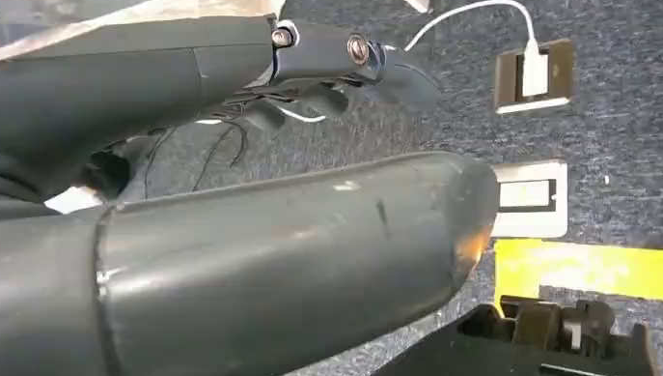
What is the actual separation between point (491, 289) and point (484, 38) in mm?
439

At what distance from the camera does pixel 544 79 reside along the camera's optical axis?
2.052 feet

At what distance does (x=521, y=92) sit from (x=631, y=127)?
0.530 feet

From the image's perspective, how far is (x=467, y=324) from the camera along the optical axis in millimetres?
193

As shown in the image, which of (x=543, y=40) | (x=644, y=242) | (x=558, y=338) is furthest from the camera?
(x=543, y=40)

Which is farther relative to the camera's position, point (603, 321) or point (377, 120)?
point (377, 120)

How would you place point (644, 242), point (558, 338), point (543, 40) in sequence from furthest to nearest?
1. point (543, 40)
2. point (644, 242)
3. point (558, 338)

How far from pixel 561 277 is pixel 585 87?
0.910 feet

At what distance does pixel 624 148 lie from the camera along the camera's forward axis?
527mm

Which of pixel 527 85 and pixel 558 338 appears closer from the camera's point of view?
pixel 558 338

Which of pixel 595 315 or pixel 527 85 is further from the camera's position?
pixel 527 85

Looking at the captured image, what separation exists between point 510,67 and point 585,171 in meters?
0.224

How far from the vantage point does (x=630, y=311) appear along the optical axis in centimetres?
46.1

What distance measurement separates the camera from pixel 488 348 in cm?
16.0

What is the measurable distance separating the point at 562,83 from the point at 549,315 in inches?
21.19

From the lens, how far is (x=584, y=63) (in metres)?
0.604

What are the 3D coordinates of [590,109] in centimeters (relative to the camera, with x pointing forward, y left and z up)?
(57.2, -36.0, 10.9)

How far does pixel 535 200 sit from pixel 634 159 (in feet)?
0.410

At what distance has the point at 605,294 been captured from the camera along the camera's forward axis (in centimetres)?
48.3

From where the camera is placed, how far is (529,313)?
0.179 m

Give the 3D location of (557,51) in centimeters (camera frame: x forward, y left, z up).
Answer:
(63.3, -34.7, 20.9)

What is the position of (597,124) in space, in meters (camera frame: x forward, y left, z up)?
(0.558, -0.362, 0.086)

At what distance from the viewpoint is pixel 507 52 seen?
2.271ft
